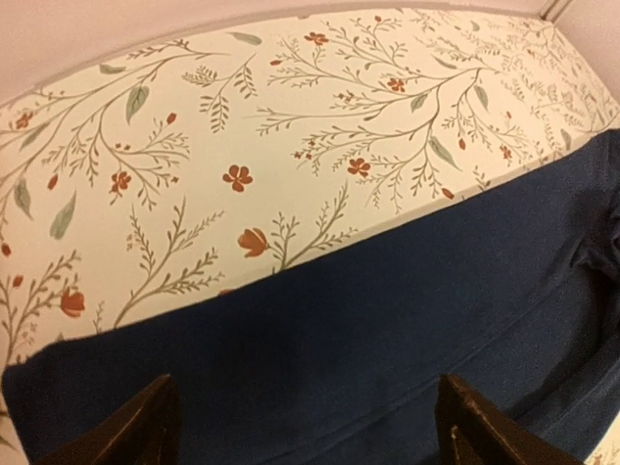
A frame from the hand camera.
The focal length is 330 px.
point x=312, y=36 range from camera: 242 mm
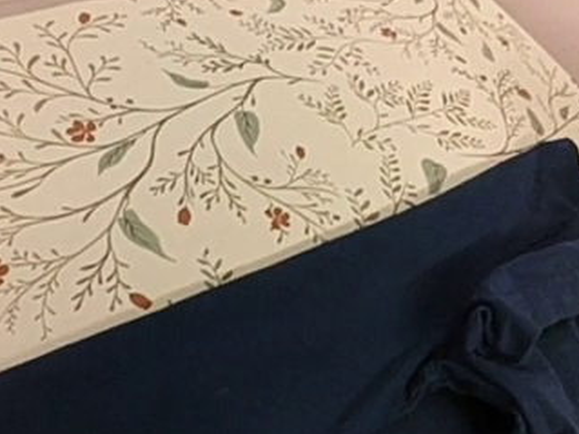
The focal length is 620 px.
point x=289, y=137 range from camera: 342 mm
